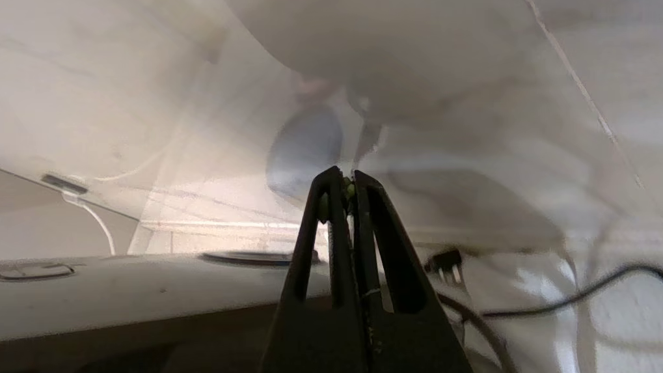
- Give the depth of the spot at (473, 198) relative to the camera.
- Estimated at 37.9 cm.
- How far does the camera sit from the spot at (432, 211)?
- About 44.1 cm from the camera.
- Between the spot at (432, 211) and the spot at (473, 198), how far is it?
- About 6.8 cm, straight-line.
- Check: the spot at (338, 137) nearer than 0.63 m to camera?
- yes
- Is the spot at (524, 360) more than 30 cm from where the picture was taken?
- yes
